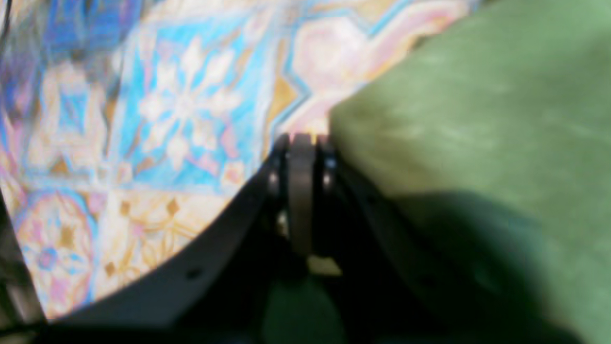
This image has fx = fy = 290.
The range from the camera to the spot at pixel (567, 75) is nine centimetres.
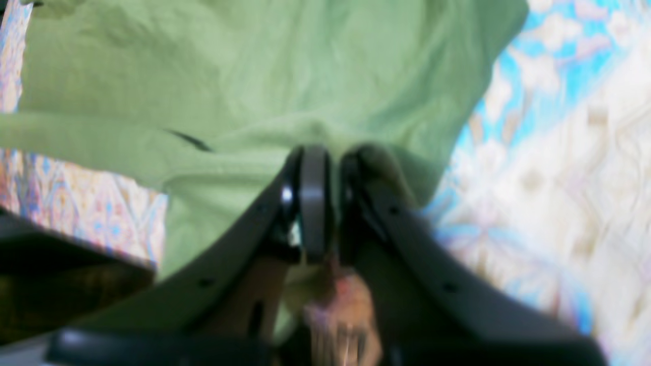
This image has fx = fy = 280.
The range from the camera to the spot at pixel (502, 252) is thirteen centimetres.
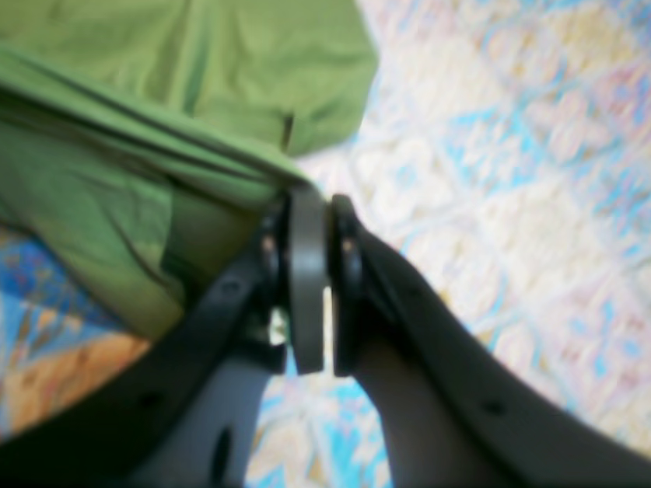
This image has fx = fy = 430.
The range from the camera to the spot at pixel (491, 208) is thirty-six centimetres.
